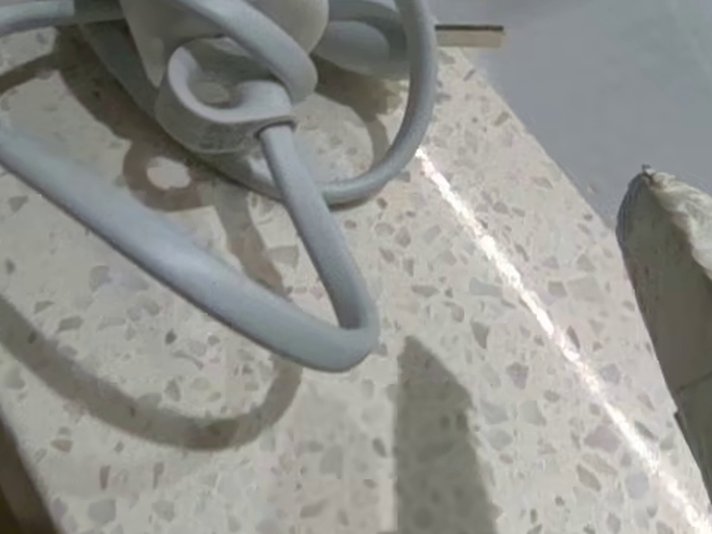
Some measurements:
**Has the spot at [653, 518] got more than 0.1 m of space between it and the camera?
[a] No
[b] Yes**
b

**camera to the spot at [600, 505] distance pls
[a] 0.175 m
[b] 0.286 m**
a

**How far off is the spot at [168, 350] from whoever took this picture?
[a] 0.257 m
[b] 0.164 m
[c] 0.403 m**
b

**Is the camera more than 0.3 m away from the spot at [333, 441]?
[a] No
[b] Yes**
a

**How far back from the lens is the spot at [500, 473]?
[a] 0.172 m
[b] 0.079 m**
a

